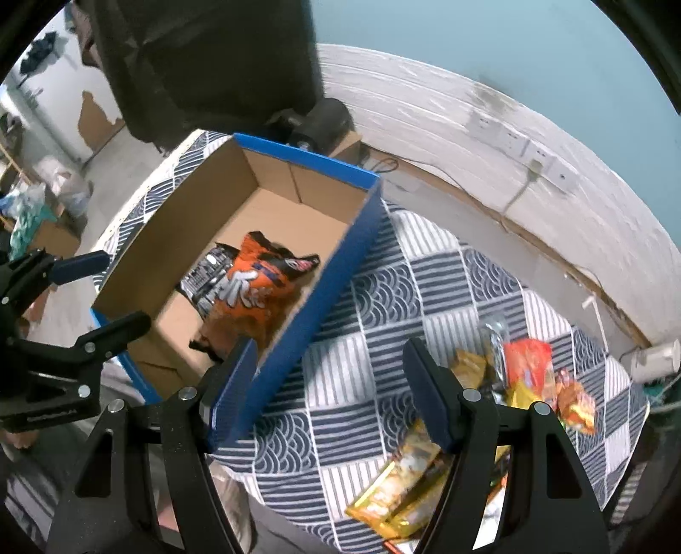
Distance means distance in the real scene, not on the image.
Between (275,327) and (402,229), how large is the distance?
0.200 metres

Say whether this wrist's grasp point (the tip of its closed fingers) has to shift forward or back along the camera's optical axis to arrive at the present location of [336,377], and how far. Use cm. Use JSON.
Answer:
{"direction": "forward", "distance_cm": 13.3}

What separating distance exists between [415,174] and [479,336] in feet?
2.336

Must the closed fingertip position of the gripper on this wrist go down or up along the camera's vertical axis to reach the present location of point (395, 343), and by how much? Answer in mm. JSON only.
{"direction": "down", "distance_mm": 36}

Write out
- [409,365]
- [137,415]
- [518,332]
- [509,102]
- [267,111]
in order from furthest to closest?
[267,111] → [509,102] → [518,332] → [409,365] → [137,415]

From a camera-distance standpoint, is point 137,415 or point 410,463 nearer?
point 137,415

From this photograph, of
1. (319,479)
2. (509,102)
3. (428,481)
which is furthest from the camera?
(509,102)

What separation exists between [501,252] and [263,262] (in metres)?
0.758

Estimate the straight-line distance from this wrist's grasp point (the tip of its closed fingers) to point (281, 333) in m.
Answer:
0.067

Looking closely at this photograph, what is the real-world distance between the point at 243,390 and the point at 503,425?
0.094 metres

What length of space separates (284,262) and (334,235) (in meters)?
0.109

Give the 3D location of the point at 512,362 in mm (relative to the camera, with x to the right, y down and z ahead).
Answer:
(192, 91, 215)

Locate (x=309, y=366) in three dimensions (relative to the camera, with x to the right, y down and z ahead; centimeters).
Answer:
(-2.2, 9.9, 27.7)

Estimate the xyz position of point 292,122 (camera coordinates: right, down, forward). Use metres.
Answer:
(-0.113, -0.471, 0.702)

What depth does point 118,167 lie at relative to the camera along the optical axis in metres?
1.193

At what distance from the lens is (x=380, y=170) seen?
0.856 m

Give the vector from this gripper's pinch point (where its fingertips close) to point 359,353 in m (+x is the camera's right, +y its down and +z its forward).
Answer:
(0.031, 0.046, 0.141)

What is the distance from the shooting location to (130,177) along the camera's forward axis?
110.2 cm

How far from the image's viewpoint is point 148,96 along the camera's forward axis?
0.392 metres

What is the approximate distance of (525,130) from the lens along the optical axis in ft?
1.444

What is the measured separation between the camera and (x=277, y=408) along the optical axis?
25.8 centimetres

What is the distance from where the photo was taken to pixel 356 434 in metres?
0.241

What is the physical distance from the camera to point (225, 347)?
24.0cm

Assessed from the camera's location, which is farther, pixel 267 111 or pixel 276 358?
pixel 267 111

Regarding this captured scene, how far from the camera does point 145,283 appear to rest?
28.9 centimetres

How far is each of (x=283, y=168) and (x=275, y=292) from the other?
0.167 m

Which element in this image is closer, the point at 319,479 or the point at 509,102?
the point at 319,479
